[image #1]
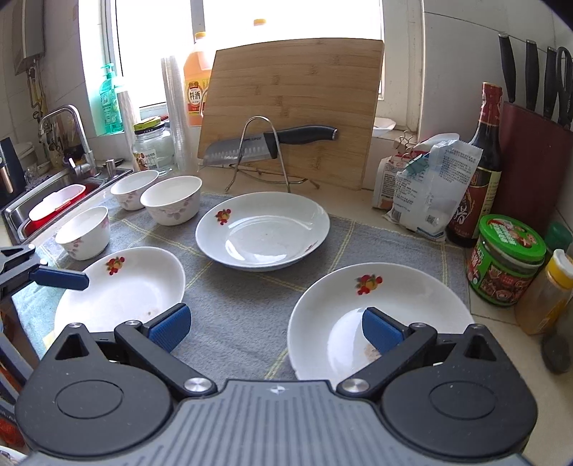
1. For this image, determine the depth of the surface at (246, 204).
42.5 cm
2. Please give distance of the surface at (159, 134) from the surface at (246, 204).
36.9 cm
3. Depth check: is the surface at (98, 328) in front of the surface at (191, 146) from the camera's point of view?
yes
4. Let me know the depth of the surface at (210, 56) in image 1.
50.4 cm
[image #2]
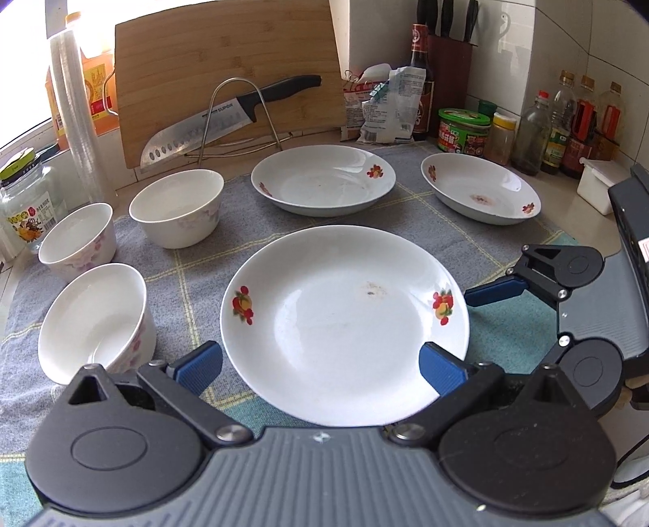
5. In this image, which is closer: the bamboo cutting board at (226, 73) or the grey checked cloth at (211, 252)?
the grey checked cloth
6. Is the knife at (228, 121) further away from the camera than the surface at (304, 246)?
yes
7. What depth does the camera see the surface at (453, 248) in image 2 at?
30.9 cm
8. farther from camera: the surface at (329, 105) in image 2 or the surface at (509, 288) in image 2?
the surface at (329, 105) in image 2
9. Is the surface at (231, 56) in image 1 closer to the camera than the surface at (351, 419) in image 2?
no
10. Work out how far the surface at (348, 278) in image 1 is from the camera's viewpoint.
27.8 cm
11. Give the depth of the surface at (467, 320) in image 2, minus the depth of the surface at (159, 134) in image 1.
-39.1 cm
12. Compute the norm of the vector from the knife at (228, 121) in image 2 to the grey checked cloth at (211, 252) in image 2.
21.5 cm
